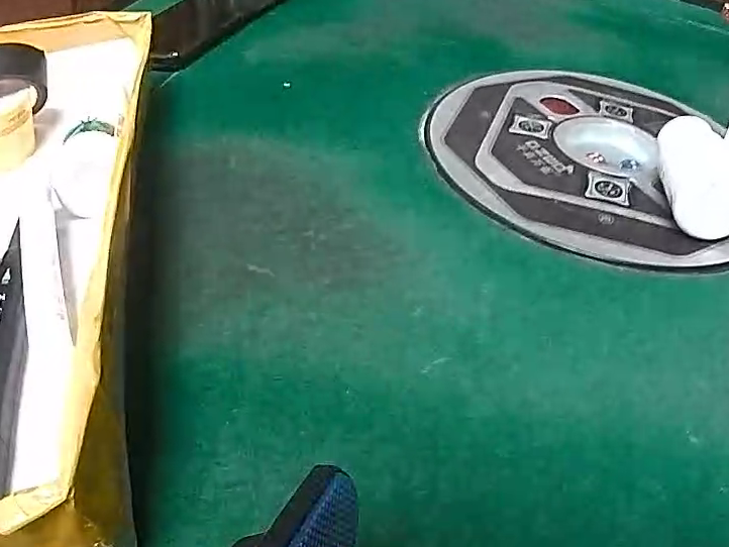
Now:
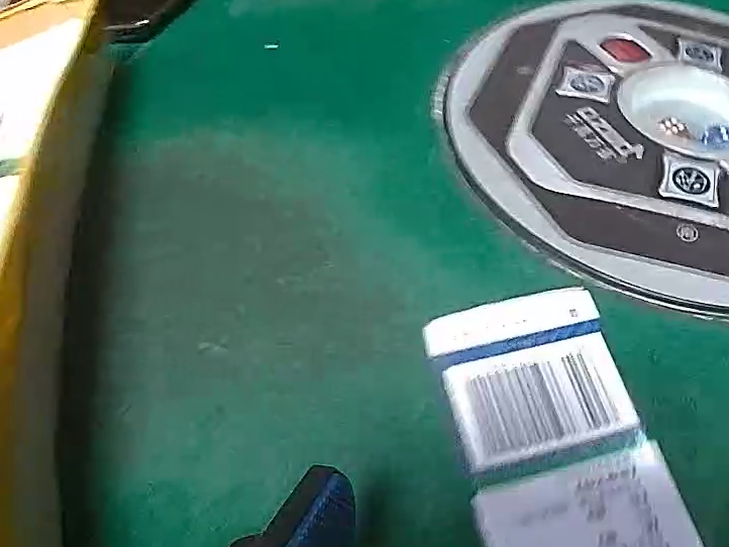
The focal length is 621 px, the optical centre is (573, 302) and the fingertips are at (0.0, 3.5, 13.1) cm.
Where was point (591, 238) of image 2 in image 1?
[536, 218]
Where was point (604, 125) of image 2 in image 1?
[544, 152]
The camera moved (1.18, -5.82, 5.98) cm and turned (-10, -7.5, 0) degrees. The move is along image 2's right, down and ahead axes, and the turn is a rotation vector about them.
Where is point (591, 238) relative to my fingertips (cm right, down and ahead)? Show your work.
Same point in image 1: (536, 218)
Lens distortion: small
With the camera's turn undone = (536, 218) rotated by (10, 7.5, 0) degrees = (618, 104)
Parallax in y = 104 - 238 = -134 px
Pixels from centre = 104 - 302 = -198 px
Depth = (focal length * move down - pixels from centre * move ahead) / parallax = (621 * (-5.82) - (-198) * 5.98) / (-134) = (-3614.22 - (-1184.04)) / (-134) = -2430.18 / (-134) = 18.1 cm
Right of the camera = (x - centre x) * depth / focal length = (591 - 573) * 18.1 / 621 = 0.5 cm
Down from the camera = (y - centre y) * depth / focal length = (238 - 302) * 18.1 / 621 = -1.9 cm
Offset = (right, down, depth) - fingertips = (0.5, -1.9, 18.1) - (0.0, 3.5, 13.1) = (0.5, -5.4, 5.0) cm
Between the fingers? no
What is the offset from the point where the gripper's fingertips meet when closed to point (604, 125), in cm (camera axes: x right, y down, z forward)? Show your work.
Same point in image 1: (544, 152)
Lens distortion: small
With the camera's turn undone = (544, 152) rotated by (10, 7.5, 0) degrees = (626, 30)
Parallax in y = 30 - 125 = -95 px
Pixels from centre = 30 - 302 = -272 px
Depth = (focal length * move down - pixels from centre * move ahead) / parallax = (621 * (-5.82) - (-272) * 5.98) / (-95) = (-3614.22 - (-1626.56)) / (-95) = -1987.66 / (-95) = 20.9 cm
Right of the camera: about 1.1 cm
Down from the camera: about -6.1 cm
Offset = (right, down, depth) - fingertips = (1.1, -6.1, 20.9) - (0.0, 3.5, 13.1) = (1.1, -9.6, 7.8) cm
Between the fingers? no
